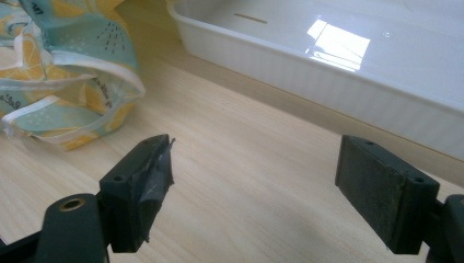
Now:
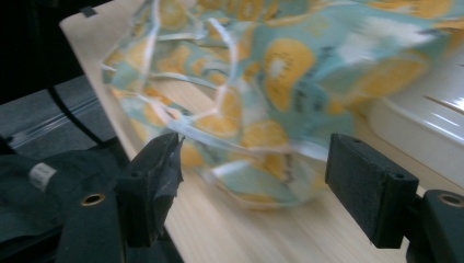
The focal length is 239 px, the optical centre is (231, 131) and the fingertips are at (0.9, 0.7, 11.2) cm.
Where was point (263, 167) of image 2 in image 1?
[74, 103]
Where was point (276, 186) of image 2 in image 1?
[94, 121]
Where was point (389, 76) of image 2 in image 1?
out of view
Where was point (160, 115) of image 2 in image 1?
out of view
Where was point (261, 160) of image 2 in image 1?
[69, 95]
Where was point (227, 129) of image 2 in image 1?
[34, 78]
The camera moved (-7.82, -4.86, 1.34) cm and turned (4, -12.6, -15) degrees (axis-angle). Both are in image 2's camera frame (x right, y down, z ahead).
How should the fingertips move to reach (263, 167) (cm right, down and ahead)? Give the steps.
Same point in image 1: (74, 103)
Lens distortion: small
With the camera's turn undone = (74, 103) rotated by (-4, 12.6, 15) degrees = (150, 93)
Shift in x = 150 - 263 = -113 px
Pixels from centre = 150 - 231 = -81 px
Depth = (focal length * move right - pixels from centre * move ahead) / shift = (239 * (-7.82) - (-81) * 1.34) / (-113) = (-1868.98 - (-108.54)) / (-113) = -1760.44 / (-113) = 15.6 cm
Right of the camera = (x - centre x) * depth / focal length = (263 - 231) * 15.6 / 239 = 2.1 cm
Down from the camera = (y - centre y) * depth / focal length = (167 - 131) * 15.6 / 239 = 2.3 cm
Offset = (right, down, depth) - fingertips = (2.1, 2.3, 15.6) - (0.9, 0.7, 11.2) = (1.2, 1.6, 4.4) cm
Between the fingers? no
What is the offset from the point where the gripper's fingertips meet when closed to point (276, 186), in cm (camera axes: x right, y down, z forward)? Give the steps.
Same point in image 1: (94, 121)
Lens distortion: small
With the camera's turn undone = (94, 121) rotated by (-4, 12.6, 15) degrees = (161, 112)
Shift in x = 161 - 276 = -115 px
Pixels from centre = 161 - 231 = -70 px
Depth = (focal length * move right - pixels from centre * move ahead) / shift = (239 * (-7.82) - (-70) * 1.34) / (-115) = (-1868.98 - (-93.8)) / (-115) = -1775.18 / (-115) = 15.4 cm
Right of the camera = (x - centre x) * depth / focal length = (276 - 231) * 15.4 / 239 = 2.9 cm
Down from the camera = (y - centre y) * depth / focal length = (186 - 131) * 15.4 / 239 = 3.5 cm
Offset = (right, down, depth) - fingertips = (2.9, 3.5, 15.4) - (0.9, 0.7, 11.2) = (2.0, 2.8, 4.2) cm
Between the fingers? no
